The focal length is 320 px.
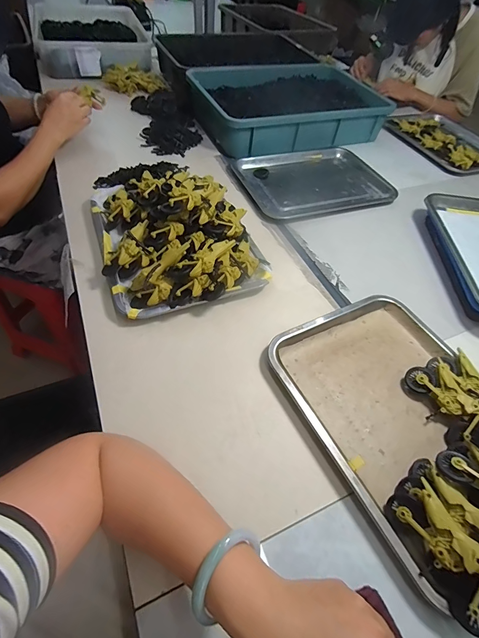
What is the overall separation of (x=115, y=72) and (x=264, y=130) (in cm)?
60.5

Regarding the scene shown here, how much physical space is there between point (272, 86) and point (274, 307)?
0.85 metres

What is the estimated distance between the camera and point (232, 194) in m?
0.72

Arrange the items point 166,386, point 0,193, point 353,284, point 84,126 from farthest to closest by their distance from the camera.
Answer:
1. point 84,126
2. point 0,193
3. point 353,284
4. point 166,386

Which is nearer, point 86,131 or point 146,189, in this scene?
point 146,189

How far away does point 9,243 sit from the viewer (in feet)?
2.65

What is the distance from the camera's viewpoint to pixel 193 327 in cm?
49.9

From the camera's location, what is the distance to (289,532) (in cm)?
33.9

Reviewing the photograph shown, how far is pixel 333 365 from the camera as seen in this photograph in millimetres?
468

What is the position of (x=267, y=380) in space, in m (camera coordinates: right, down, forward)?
(0.039, 0.087, 0.449)

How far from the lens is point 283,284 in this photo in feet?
1.86

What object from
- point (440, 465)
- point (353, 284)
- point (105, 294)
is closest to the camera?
point (440, 465)

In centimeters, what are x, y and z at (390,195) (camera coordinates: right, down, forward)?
(36.2, -29.7, 76.7)

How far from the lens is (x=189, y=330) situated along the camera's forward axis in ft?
1.62

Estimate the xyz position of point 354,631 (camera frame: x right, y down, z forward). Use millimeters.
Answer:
(74, 200, 205)

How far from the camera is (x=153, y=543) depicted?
25.7 centimetres

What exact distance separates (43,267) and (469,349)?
0.98 m

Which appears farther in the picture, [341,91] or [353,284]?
[341,91]

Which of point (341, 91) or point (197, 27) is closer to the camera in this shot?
point (341, 91)

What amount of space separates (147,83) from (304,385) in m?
1.13

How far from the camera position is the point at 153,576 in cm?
30.9

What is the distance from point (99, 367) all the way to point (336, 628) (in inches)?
14.40

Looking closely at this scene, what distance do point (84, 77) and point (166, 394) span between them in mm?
1186
